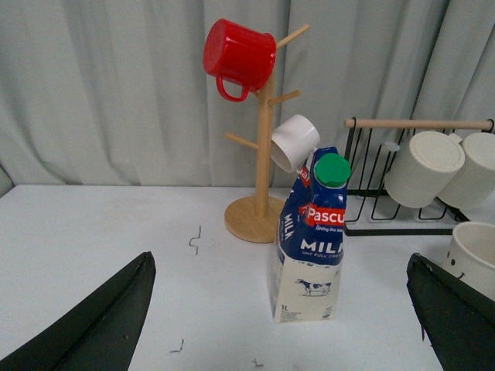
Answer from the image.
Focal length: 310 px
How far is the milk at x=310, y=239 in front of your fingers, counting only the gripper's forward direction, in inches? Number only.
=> 5.8
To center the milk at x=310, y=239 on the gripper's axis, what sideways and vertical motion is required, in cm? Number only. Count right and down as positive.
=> 4.9, 11.3
